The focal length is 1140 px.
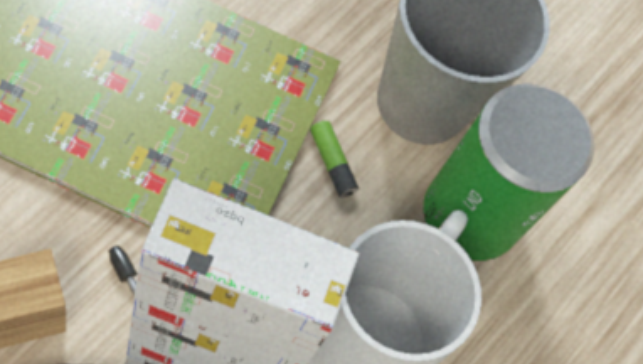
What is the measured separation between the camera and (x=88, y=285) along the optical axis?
67.9 cm

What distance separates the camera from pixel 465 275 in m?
0.62

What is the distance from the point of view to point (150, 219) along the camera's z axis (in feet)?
2.27

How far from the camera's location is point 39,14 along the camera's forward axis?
2.411 ft

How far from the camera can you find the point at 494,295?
728 mm

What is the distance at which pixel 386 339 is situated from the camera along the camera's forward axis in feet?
2.29
